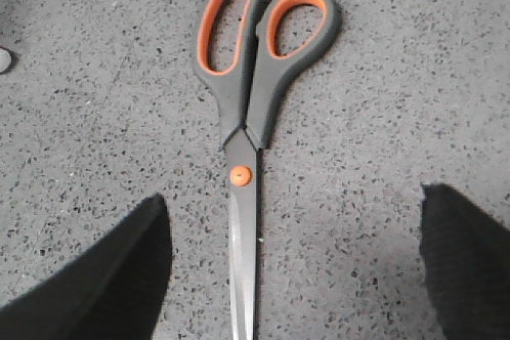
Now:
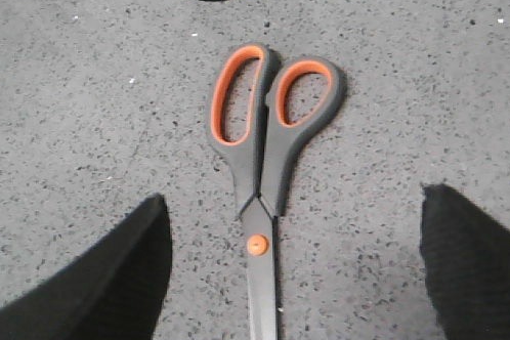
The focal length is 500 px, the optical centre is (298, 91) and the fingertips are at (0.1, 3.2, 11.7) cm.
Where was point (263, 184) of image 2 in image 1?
[249, 116]
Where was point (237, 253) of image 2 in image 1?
[219, 183]
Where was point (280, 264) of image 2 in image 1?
[262, 196]
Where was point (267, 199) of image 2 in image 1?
[253, 131]
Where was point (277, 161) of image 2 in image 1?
[264, 94]
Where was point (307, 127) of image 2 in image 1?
[298, 61]
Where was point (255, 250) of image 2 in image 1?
[238, 181]
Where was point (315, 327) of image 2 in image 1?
[295, 257]
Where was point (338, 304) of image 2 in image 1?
[319, 237]
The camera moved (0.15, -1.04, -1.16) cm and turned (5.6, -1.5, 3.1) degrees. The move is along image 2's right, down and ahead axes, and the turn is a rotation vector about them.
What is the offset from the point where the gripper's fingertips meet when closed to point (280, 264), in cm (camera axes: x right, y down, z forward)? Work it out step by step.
Same point in image 1: (262, 196)
Lens distortion: small
Corrected for the turn = (262, 196) rotated by (-5.6, 1.5, -3.1) degrees = (282, 250)
Disparity in y = 250 - 264 = -14 px
Pixels from centre = 250 - 91 = 159 px
Depth = (focal length * move down - pixels from centre * move ahead) / disparity = (500 * (-1.04) - 159 * (-1.16)) / (-14) = (-520 - (-184.44)) / (-14) = -335.56 / (-14) = 24.0 cm
Right of the camera = (x - centre x) * depth / focal length = (280 - 298) * 24.0 / 500 = -0.9 cm
Down from the camera = (y - centre y) * depth / focal length = (264 - 91) * 24.0 / 500 = 8.3 cm
From the fingertips = (right, down, depth) - fingertips = (-0.9, 8.3, 24.0) - (0.1, 3.2, 11.7) = (-1.0, 5.1, 12.3) cm
Between the fingers? no
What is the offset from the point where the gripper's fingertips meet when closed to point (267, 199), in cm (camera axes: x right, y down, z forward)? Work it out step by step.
Same point in image 1: (253, 131)
Lens distortion: small
Corrected for the turn = (253, 131) rotated by (-5.6, 1.5, -3.1) degrees = (269, 183)
Disparity in y = 183 - 199 = -16 px
Pixels from centre = 183 - 91 = 92 px
Depth = (focal length * move down - pixels from centre * move ahead) / disparity = (500 * (-1.04) - 92 * (-1.16)) / (-16) = (-520 - (-106.72)) / (-16) = -413.28 / (-16) = 25.8 cm
Right of the camera = (x - centre x) * depth / focal length = (267 - 298) * 25.8 / 500 = -1.6 cm
Down from the camera = (y - centre y) * depth / focal length = (199 - 91) * 25.8 / 500 = 5.6 cm
From the fingertips = (right, down, depth) - fingertips = (-1.6, 5.6, 25.8) - (0.1, 3.2, 11.7) = (-1.7, 2.4, 14.1) cm
Between the fingers? no
